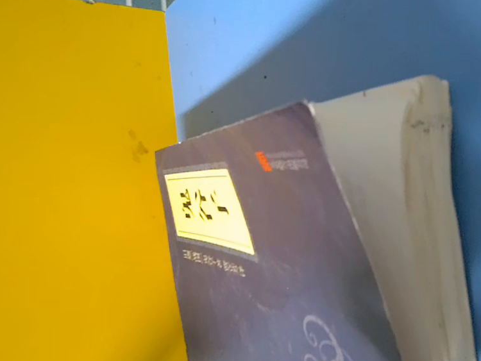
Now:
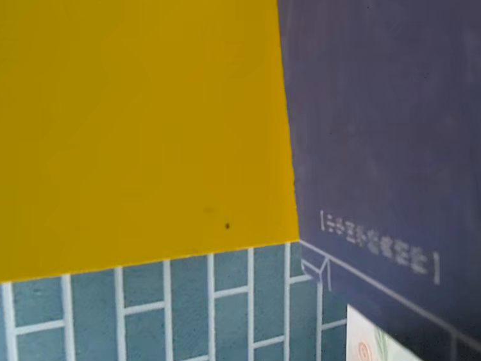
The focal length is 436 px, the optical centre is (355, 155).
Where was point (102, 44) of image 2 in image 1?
[76, 305]
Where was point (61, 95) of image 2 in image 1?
[57, 336]
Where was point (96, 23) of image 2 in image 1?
[73, 296]
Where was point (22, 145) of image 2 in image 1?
out of view
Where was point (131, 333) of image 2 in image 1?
out of view
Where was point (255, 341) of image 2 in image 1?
out of view
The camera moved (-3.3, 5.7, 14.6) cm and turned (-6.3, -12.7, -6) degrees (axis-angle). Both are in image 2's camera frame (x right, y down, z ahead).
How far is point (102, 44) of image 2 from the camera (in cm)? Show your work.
Match in image 1: (76, 305)
Lens distortion: small, but non-square pixels can throw off triangulation
Estimated depth ≈ 10.4 cm
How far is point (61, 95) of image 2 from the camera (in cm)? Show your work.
Match in image 1: (57, 336)
Lens distortion: small, but non-square pixels can throw off triangulation
Estimated depth ≈ 10.1 cm
